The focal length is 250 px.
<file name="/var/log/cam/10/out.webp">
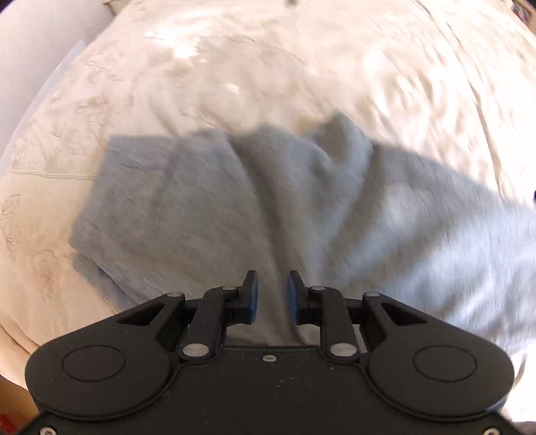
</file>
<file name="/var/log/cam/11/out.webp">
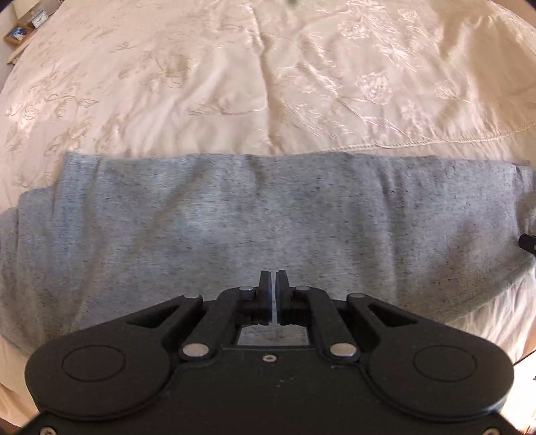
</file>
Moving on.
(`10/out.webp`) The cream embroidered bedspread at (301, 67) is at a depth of 30.2 cm.
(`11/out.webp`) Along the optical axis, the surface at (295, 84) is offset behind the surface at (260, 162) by 3.8 cm.
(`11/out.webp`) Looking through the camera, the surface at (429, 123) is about 24.9 cm away.
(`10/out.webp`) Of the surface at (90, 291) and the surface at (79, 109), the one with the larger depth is the surface at (79, 109).
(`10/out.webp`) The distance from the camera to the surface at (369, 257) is 21.4 cm.
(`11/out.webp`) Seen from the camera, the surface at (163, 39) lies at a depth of 28.8 cm.
